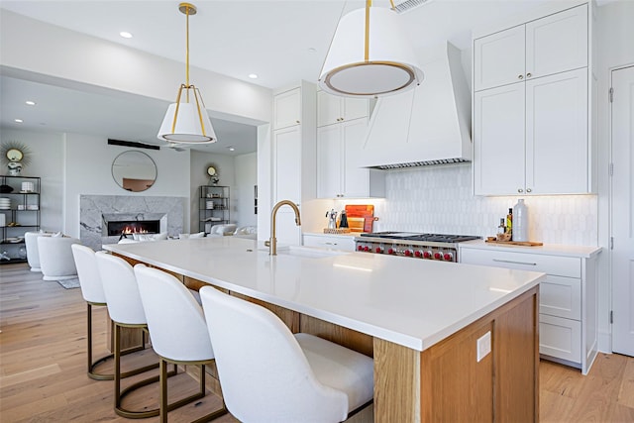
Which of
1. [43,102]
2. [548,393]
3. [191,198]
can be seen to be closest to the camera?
[548,393]

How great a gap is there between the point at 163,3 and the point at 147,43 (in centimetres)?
77

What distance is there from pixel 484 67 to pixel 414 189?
1.45 meters

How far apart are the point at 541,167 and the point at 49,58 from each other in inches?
164

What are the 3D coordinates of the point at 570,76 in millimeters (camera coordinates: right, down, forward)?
(1924, -1024, 2742)

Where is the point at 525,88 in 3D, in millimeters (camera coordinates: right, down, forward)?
(1706, -1005, 2951)

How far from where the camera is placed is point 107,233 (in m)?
8.51

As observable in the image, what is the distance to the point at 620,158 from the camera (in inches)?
110

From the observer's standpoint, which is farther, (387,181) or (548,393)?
(387,181)

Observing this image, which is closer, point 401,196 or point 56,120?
point 401,196

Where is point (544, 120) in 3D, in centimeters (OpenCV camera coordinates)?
(180, -72, 286)

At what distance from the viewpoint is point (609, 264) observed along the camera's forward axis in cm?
285

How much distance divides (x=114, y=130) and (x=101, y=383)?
6553 mm

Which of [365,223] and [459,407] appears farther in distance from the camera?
[365,223]

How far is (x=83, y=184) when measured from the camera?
8172 millimetres

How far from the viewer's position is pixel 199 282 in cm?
213

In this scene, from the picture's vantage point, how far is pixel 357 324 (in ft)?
3.15

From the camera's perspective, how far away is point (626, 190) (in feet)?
9.10

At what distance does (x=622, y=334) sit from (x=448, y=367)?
9.08 feet

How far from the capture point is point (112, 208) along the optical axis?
853 cm

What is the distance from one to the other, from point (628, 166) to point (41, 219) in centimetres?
990

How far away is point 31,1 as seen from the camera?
276 cm

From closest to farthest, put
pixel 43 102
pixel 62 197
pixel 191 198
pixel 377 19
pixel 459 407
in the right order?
pixel 459 407 < pixel 377 19 < pixel 43 102 < pixel 62 197 < pixel 191 198
